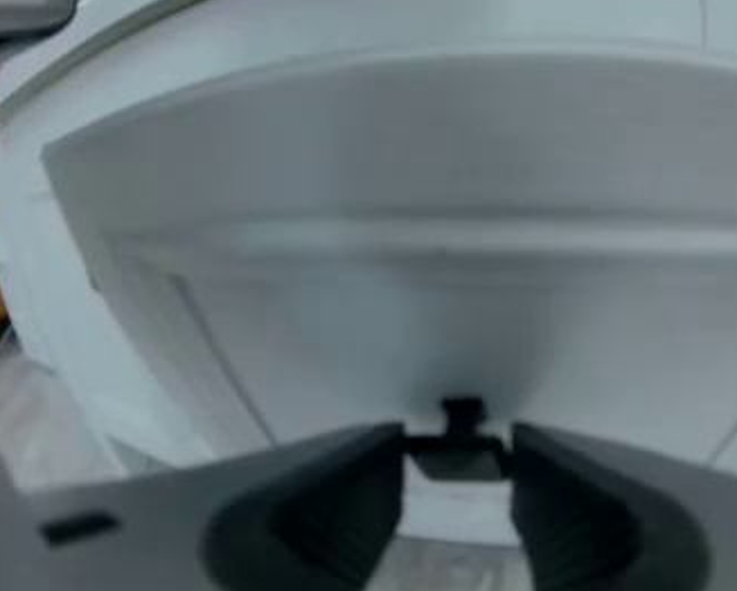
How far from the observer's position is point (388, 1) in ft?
0.612

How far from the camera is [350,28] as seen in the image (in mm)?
204

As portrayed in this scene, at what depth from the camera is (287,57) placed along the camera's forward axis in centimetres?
22.8

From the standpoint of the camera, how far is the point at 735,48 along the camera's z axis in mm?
107

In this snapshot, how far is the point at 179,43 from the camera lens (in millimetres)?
252

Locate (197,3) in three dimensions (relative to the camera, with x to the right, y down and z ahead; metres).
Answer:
(-0.165, -0.244, 0.231)

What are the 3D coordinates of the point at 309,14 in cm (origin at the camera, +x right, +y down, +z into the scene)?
(-5.4, -20.4, 20.8)

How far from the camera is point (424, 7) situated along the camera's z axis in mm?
181

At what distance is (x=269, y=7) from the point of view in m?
0.215

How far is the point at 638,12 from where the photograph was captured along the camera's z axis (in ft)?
0.425
